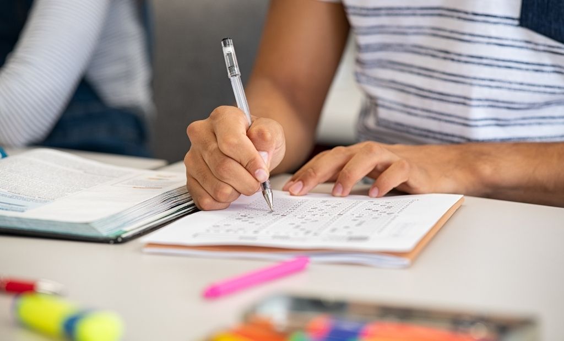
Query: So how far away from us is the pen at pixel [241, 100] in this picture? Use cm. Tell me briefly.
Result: Roughly 82 centimeters from the viewpoint.
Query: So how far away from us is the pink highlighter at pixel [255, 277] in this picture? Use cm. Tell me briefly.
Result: Roughly 64 centimeters from the viewpoint.
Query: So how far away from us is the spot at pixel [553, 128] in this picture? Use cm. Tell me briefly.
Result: Roughly 100 centimeters from the viewpoint.
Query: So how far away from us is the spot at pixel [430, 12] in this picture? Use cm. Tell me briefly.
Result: Roughly 103 centimeters from the viewpoint.
